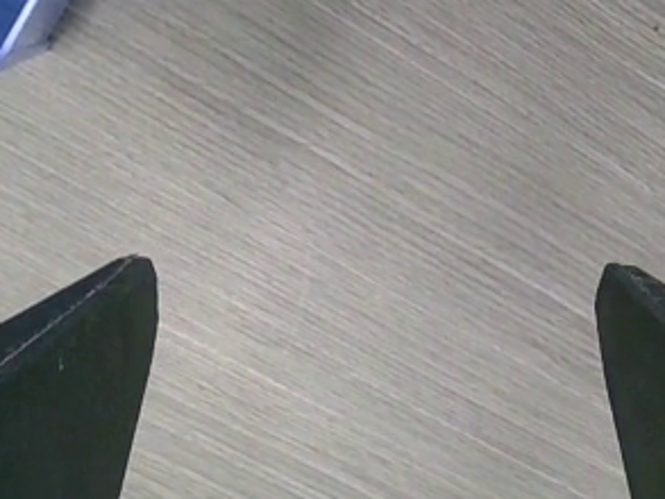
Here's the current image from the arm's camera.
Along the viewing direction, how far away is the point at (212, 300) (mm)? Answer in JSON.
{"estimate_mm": 334}
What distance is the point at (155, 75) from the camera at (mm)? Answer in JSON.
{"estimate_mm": 311}
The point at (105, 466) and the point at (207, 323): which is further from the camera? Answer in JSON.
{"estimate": "point at (207, 323)"}
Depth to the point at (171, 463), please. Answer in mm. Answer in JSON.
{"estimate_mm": 351}
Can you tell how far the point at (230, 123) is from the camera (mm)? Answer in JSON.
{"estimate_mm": 317}
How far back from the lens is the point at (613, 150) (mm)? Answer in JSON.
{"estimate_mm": 330}
